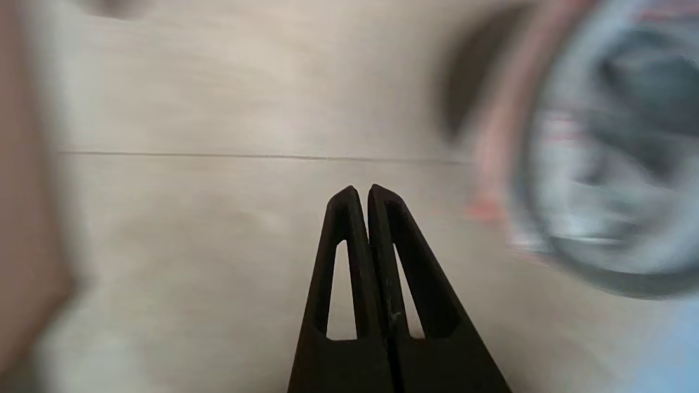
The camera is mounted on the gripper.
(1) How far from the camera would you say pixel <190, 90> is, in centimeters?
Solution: 53.6
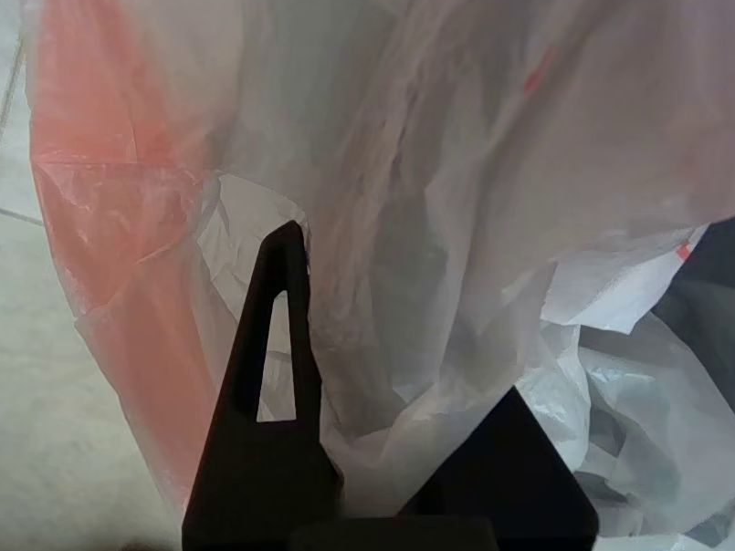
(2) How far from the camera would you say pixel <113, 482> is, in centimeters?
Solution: 44.2
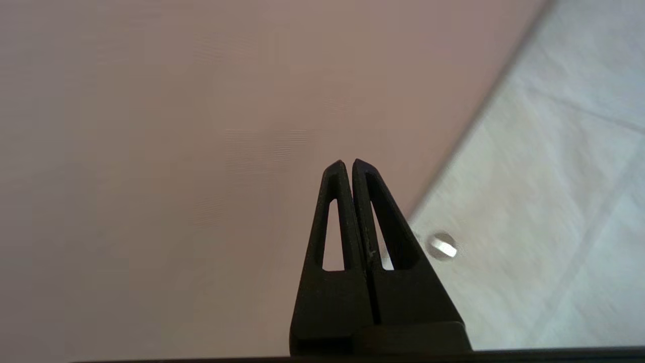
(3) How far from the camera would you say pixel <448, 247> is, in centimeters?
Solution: 69.6
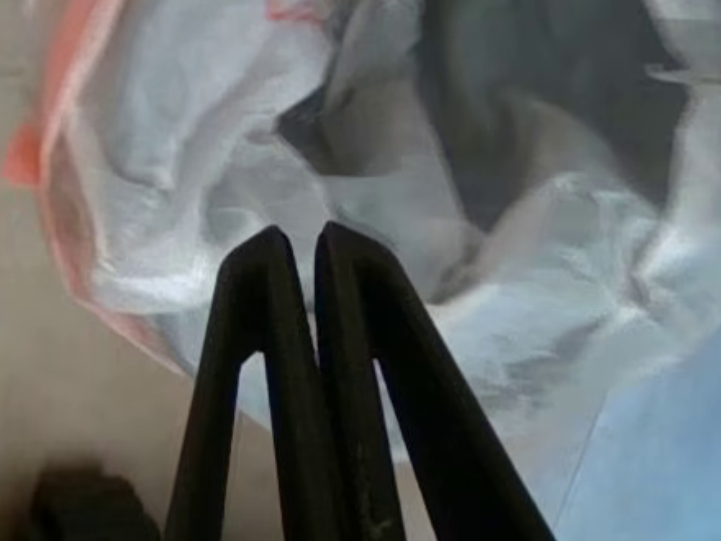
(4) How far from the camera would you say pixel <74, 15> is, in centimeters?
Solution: 24.5
